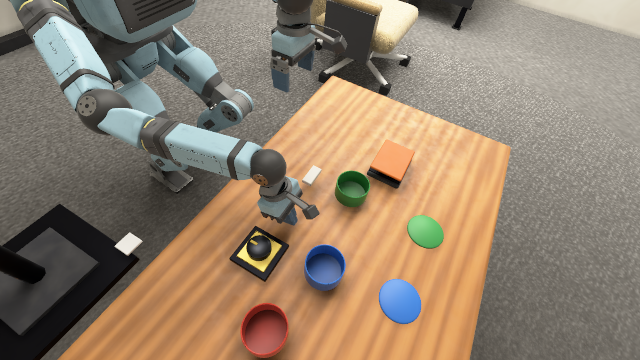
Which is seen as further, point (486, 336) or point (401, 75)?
point (401, 75)

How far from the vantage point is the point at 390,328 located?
61.3 centimetres

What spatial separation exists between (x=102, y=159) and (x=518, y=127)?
9.389 ft

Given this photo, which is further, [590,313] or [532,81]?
[532,81]

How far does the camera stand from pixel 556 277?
4.950 ft

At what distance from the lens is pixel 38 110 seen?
6.209ft

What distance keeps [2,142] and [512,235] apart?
9.928ft

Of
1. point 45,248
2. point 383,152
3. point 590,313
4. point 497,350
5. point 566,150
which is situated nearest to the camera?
point 45,248

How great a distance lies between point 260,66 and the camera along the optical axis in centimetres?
239.4

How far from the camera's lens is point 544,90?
254.5cm

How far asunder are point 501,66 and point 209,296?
3.157m

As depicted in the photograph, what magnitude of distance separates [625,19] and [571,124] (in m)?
2.283

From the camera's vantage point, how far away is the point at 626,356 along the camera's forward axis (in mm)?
1310

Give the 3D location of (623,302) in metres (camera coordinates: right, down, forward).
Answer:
(1.533, 0.619, 1.459)

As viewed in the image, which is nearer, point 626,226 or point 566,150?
point 626,226

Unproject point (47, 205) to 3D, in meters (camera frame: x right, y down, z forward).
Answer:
(-1.419, 0.133, 1.504)

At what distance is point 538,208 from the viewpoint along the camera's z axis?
5.795ft

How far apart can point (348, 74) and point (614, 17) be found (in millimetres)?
3428

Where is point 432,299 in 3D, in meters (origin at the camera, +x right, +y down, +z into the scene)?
(0.256, 0.272, 0.657)

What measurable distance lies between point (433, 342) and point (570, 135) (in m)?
2.417

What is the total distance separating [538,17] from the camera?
3473 millimetres

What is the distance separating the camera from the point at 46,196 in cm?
153.4

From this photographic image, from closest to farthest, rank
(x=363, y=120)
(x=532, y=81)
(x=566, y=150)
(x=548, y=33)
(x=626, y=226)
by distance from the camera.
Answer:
(x=363, y=120), (x=626, y=226), (x=566, y=150), (x=532, y=81), (x=548, y=33)
